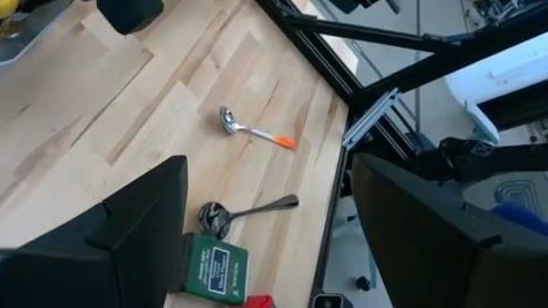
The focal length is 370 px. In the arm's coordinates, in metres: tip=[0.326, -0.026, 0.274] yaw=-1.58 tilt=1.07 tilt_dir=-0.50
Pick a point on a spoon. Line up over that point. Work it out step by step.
Spoon: pixel (215, 217)
Where the gripper would land: (15, 266)
Offset right in the image ~ 0.189 m
Offset up in the image ~ 0.068 m
Image right, in the arm's axes = (cos(yaw), sin(yaw)) = (cos(-1.58), sin(-1.58)) = (-0.009, -1.000)
Image up, in the arm's axes = (-sin(yaw), cos(yaw)) = (1.000, -0.009)
Move = offset right * image right + offset up * image up = 0.189 * (-0.009, -1.000) + 0.068 * (1.000, -0.009) = (0.066, -0.190) m
Target = tip + move = (0.326, -0.026) + (0.066, -0.190) = (0.392, -0.216) m
Length of the move = sqrt(0.066**2 + (-0.190)**2) = 0.201 m
Lined up to begin with (within 0.02 m)? 0.201 >= 0.02, so no
